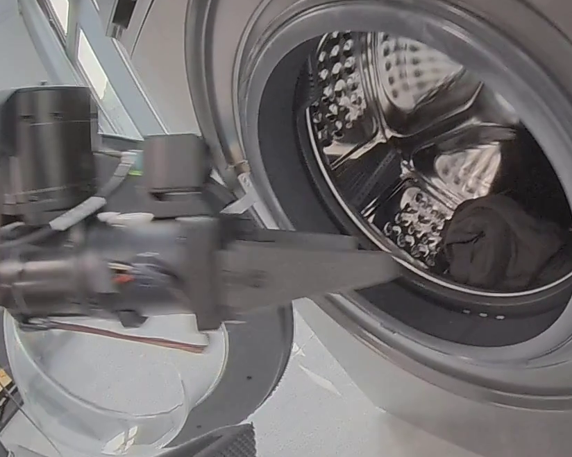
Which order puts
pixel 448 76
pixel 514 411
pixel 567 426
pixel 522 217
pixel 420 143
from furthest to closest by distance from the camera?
pixel 420 143 → pixel 448 76 → pixel 522 217 → pixel 514 411 → pixel 567 426

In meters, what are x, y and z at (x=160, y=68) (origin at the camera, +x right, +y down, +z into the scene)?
(-0.138, -0.163, 0.373)

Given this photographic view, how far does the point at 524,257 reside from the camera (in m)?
0.326

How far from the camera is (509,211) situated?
0.349m

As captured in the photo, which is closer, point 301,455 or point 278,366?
point 278,366

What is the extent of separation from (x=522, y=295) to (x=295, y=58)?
0.291 meters

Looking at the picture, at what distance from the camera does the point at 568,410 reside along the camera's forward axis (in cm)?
21.7

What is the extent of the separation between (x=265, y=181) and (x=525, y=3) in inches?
11.15

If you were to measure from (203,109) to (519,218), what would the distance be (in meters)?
0.355

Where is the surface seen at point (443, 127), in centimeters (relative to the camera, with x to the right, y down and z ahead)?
(22.7, -15.6, 49.3)

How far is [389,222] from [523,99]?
17.96 inches

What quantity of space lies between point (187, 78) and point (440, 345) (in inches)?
13.82

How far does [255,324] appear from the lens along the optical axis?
0.445 meters

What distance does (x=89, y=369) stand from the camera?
1.512ft

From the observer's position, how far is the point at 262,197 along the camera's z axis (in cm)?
40.1

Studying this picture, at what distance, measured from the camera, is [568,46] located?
102 mm

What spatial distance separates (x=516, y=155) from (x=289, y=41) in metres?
0.376

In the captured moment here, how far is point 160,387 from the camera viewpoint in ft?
1.544

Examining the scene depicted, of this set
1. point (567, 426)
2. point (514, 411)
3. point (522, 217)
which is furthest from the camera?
point (522, 217)

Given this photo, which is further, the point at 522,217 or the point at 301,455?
the point at 301,455

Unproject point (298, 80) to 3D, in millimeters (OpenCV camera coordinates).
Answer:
(6, -128, 309)

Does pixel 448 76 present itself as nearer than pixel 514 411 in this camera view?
No

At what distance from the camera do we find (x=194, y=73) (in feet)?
1.090
